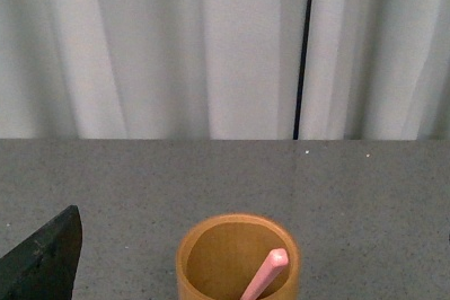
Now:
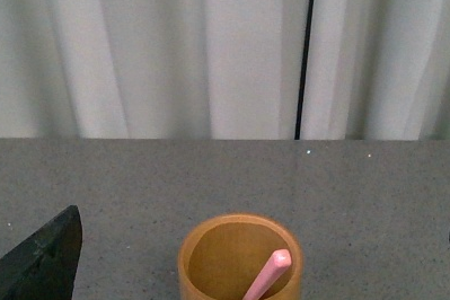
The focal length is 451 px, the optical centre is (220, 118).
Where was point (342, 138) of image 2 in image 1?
[340, 138]
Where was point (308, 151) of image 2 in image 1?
[307, 151]
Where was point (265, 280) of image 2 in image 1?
[263, 279]
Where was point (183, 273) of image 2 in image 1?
[181, 273]
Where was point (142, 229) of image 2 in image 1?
[141, 229]
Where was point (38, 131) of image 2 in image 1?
[37, 132]
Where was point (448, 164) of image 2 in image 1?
[446, 163]
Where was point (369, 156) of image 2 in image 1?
[367, 156]
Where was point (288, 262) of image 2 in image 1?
[285, 261]
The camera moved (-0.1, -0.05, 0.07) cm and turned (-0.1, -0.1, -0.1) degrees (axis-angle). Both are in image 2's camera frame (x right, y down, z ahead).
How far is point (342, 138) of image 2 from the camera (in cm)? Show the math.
Same point in image 1: (340, 138)
Lens distortion: small
Without the rotation = (340, 138) rotated by (0.1, 0.1, 0.1) degrees = (341, 137)
Parallax in x = 341 - 342 = -1 px, too small to triangulate
Estimated depth ≈ 66.5 cm
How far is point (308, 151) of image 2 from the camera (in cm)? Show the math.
Same point in image 1: (307, 151)
Lens distortion: small
Without the rotation = (307, 151) rotated by (0.1, 0.1, 0.1) degrees = (308, 150)
Parallax in y = 150 - 151 = -1 px, too small to triangulate
Estimated depth ≈ 62.5 cm
